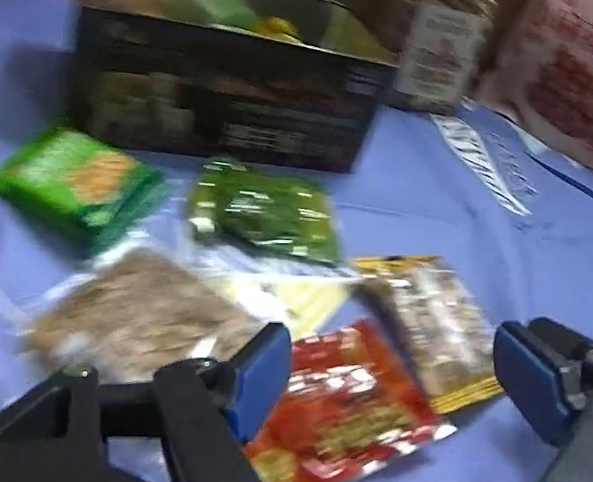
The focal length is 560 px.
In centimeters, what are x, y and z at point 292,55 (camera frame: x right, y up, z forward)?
(-0.5, 10.6, 30.8)

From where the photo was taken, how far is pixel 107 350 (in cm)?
21.1

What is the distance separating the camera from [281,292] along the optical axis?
28.0cm

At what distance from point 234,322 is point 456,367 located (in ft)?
0.354

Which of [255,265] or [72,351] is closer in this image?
[72,351]

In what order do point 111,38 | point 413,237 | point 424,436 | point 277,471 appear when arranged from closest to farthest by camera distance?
point 277,471
point 424,436
point 111,38
point 413,237

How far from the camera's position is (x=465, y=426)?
251mm

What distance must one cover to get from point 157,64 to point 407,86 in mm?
269

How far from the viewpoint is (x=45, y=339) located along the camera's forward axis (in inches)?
8.24

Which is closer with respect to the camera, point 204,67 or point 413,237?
point 204,67

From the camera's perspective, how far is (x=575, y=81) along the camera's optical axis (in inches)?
19.29

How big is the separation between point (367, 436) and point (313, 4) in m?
0.332

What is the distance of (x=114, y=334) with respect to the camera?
219 mm

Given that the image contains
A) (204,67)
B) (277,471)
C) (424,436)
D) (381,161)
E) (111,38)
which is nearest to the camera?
(277,471)

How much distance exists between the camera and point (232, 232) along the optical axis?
297 millimetres

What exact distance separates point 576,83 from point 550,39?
53 millimetres

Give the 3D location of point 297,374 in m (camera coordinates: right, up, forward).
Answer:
(-0.001, -0.057, 0.234)

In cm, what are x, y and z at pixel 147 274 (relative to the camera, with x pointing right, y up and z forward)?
(-7.0, -1.6, 25.1)

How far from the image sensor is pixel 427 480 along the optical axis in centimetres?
22.3

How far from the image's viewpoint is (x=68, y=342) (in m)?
0.210

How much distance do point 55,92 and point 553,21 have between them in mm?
462

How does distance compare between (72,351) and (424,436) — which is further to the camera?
(424,436)

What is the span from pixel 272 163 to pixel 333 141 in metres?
0.042
